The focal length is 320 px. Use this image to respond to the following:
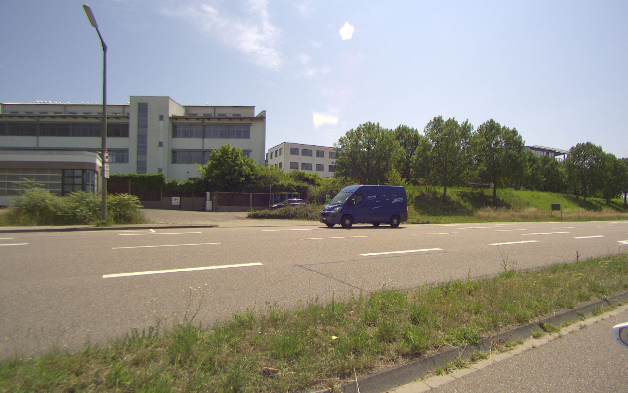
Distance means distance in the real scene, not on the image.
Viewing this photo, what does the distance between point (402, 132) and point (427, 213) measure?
22.2m

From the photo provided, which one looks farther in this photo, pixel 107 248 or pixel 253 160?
pixel 253 160

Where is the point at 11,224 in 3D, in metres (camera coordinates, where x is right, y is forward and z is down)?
(-13.62, 14.41, 1.11)

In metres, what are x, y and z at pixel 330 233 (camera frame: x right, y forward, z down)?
(0.58, 13.37, 1.37)

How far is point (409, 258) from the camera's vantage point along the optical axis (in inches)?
312

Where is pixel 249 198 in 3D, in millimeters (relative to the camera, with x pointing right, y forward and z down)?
(-7842, 37878, -73)

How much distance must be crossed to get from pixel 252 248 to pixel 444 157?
36.1m

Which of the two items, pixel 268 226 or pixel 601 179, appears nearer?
pixel 268 226

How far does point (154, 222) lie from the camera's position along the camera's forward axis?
16.7m

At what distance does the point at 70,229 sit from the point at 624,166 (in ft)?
276

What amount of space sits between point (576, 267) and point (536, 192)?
186ft

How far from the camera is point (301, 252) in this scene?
861 cm

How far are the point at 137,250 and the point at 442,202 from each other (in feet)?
116

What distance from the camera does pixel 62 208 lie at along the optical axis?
634 inches

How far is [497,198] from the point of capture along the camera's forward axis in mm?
45514

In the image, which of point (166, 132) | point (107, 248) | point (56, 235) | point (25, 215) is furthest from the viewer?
point (166, 132)

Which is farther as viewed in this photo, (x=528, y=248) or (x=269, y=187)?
(x=269, y=187)

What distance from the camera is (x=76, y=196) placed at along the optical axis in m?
16.8

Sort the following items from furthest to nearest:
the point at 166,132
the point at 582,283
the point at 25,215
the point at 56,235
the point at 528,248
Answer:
the point at 166,132, the point at 25,215, the point at 56,235, the point at 528,248, the point at 582,283

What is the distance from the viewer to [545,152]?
224 ft

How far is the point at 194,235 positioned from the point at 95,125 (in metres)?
51.3

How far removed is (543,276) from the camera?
5.59 metres

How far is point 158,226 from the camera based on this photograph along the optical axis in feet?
52.9
